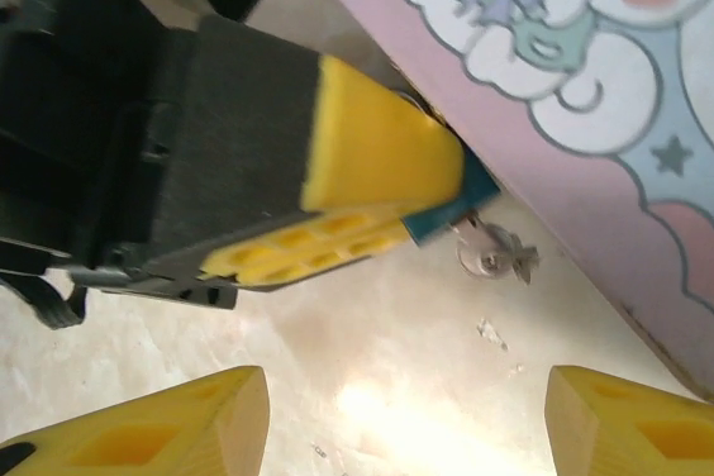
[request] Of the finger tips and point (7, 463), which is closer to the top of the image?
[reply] the finger tips
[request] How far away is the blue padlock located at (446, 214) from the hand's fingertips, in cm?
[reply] 4
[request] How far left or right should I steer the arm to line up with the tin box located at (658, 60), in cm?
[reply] 4 right
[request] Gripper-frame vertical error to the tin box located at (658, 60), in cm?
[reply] 6 up
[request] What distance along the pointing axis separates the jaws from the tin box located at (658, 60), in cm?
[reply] 1
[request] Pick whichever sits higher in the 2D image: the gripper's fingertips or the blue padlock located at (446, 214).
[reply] the blue padlock located at (446, 214)
